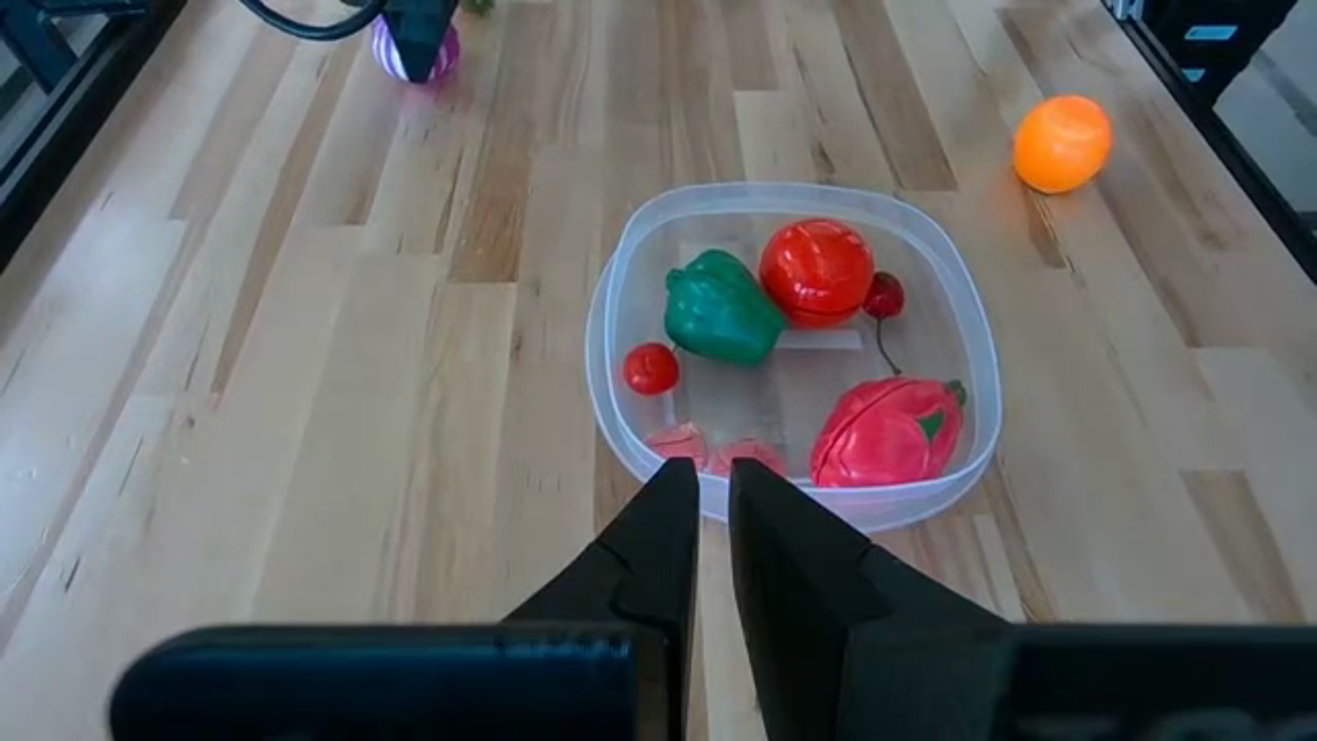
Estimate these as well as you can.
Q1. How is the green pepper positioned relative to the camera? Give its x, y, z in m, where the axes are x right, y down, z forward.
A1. [0.025, -0.033, 0.305]

